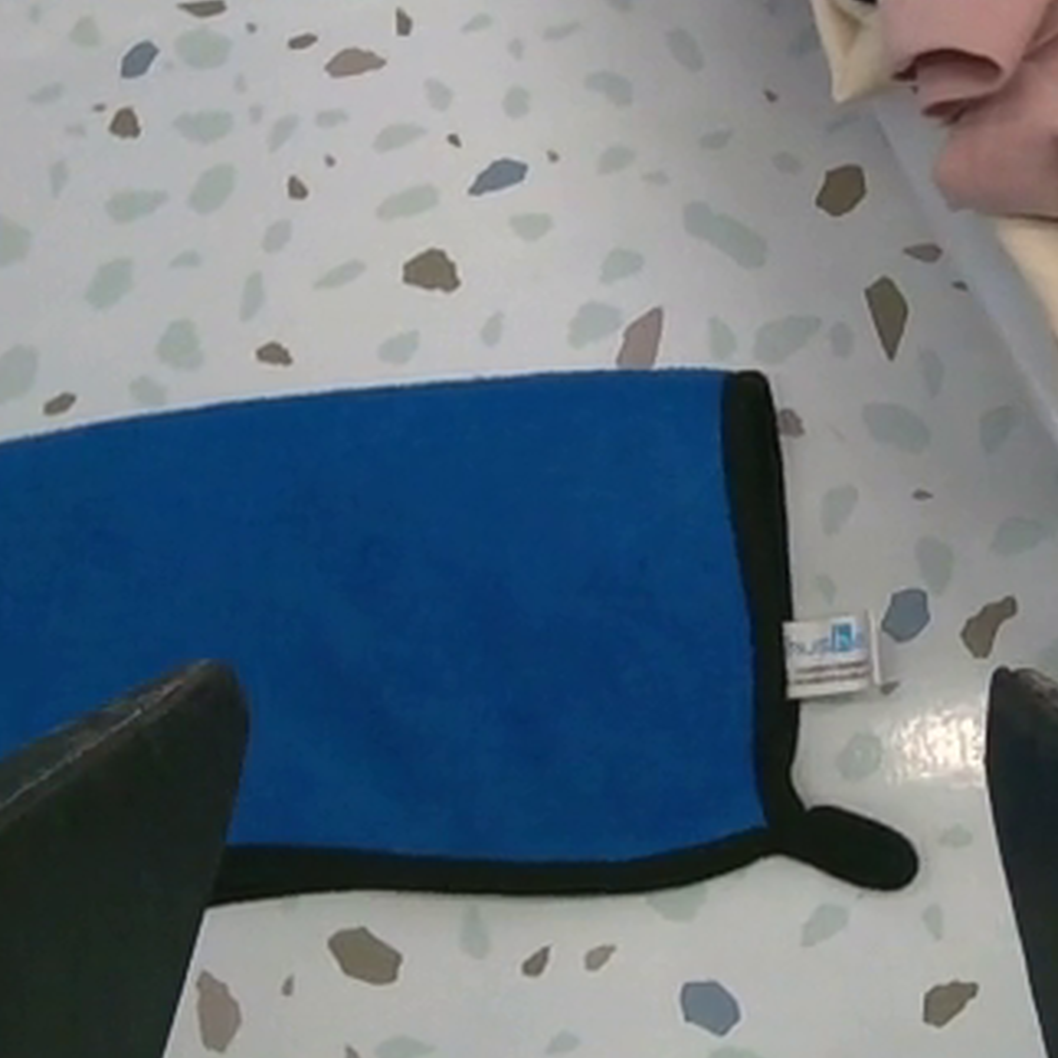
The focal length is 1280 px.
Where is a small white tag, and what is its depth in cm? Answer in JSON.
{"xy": [830, 656], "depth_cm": 34.0}
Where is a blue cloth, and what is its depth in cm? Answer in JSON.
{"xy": [473, 591], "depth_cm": 35.9}
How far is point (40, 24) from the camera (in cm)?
45.9
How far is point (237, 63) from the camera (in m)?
0.442
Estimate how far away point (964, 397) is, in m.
0.369
